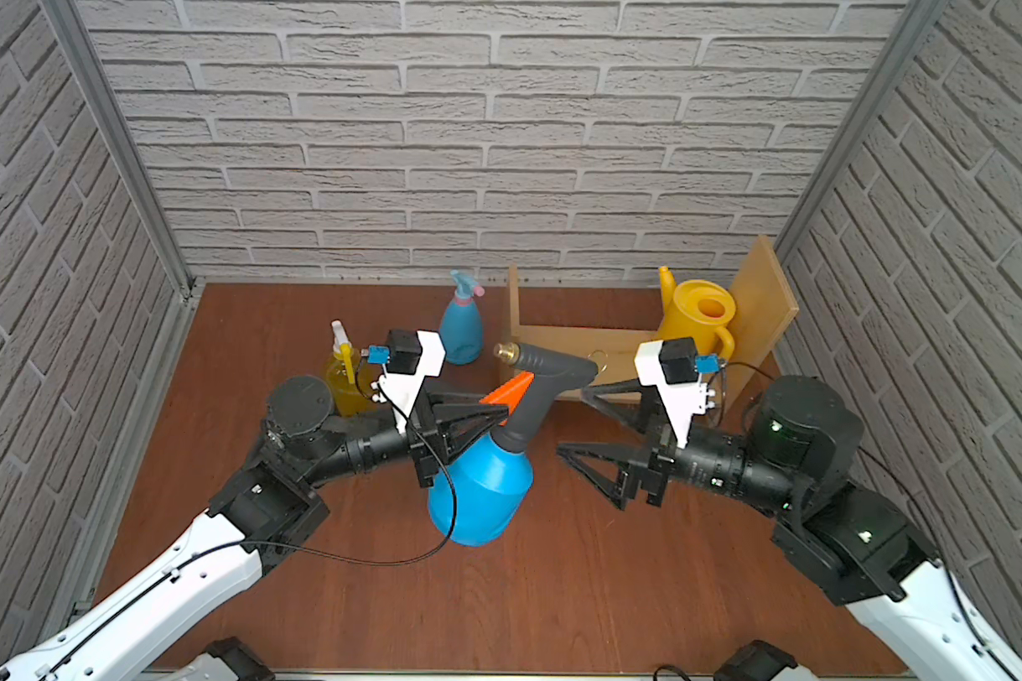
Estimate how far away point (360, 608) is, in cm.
84.5
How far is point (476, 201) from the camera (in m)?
1.122
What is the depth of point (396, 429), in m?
0.562
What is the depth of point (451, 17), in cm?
86.9
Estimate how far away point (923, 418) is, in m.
0.848
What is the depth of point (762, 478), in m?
0.514
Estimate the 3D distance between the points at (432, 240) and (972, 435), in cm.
86.8
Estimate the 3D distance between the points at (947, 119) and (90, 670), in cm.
113.6
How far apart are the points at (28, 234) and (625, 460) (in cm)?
79.2
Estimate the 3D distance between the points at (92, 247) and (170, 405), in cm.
28.5
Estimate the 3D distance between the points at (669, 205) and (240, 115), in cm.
76.9
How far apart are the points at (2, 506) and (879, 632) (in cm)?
93.3
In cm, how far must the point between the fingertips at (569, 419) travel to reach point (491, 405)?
8.1
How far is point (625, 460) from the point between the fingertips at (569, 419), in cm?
9.3
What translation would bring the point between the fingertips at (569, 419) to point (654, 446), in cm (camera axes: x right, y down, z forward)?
5.8, 1.4, -7.4
